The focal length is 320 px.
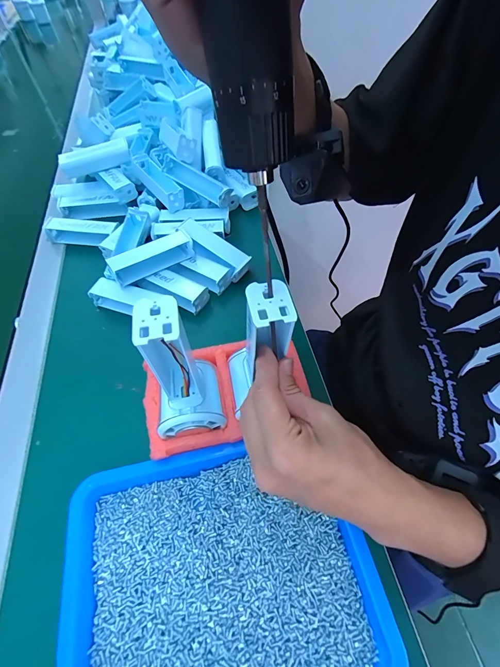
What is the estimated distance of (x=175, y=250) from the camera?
38.7 cm

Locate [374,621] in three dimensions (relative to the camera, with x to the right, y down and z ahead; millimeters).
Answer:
(85, 196, 218)

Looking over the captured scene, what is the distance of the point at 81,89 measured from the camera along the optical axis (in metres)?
0.810

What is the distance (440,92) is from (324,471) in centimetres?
26.6

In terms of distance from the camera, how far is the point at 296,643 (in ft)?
0.704

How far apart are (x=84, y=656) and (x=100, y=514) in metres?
0.084

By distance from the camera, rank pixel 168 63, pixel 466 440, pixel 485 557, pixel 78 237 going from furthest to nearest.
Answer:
pixel 168 63 > pixel 78 237 > pixel 466 440 > pixel 485 557

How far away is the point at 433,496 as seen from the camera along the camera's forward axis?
0.627 ft

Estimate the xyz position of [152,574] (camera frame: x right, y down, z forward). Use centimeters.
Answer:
(-7.4, 18.3, 24.3)

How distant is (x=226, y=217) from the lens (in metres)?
0.459

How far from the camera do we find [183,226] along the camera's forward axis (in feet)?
1.343

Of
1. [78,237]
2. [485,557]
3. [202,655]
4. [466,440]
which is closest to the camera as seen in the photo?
[485,557]

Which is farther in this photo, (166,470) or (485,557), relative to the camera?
(166,470)

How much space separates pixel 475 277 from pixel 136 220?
0.395m

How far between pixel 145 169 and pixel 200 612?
537mm

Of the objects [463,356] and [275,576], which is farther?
[463,356]

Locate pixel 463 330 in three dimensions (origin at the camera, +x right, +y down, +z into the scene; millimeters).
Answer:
(177, -3, 265)

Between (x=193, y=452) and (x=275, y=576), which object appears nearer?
(x=275, y=576)

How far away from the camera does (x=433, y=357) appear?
11.74 inches

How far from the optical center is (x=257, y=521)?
0.835 ft

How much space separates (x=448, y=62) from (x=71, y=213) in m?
0.489

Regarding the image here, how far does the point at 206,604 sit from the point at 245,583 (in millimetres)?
30

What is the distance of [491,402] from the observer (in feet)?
0.796
